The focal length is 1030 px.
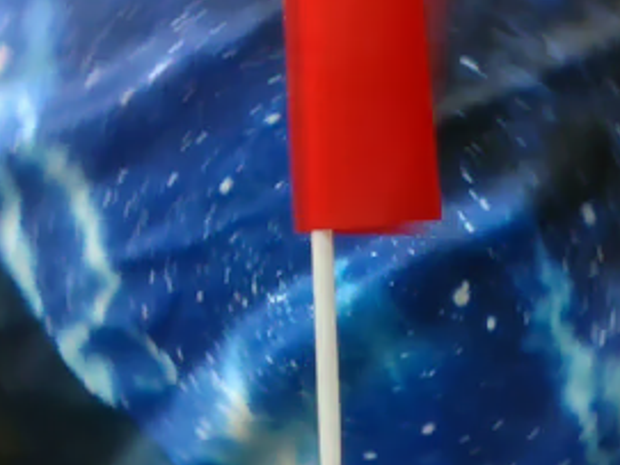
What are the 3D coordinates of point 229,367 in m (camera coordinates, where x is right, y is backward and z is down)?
(-0.037, -0.478, 0.062)

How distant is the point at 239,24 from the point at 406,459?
0.214 m

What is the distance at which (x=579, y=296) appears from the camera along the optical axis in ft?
1.535

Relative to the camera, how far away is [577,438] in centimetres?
47.0

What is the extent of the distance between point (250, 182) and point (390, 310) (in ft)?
0.286

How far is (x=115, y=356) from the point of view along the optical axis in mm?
485

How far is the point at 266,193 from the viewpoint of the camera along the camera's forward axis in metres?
0.476

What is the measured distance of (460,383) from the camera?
1.556ft

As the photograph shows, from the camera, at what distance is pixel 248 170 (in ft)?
1.562

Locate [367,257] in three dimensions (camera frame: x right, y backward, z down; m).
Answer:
(0.026, -0.473, 0.012)

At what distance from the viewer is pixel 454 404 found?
475 millimetres

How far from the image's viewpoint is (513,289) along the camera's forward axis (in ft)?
1.541

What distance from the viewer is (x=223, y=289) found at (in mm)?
480

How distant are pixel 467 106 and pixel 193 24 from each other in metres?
0.131

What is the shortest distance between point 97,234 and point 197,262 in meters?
0.048

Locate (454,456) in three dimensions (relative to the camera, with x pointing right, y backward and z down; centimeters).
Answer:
(6.7, -47.6, 10.3)

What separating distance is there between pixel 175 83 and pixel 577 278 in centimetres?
20.5

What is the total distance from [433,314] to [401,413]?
0.158 feet
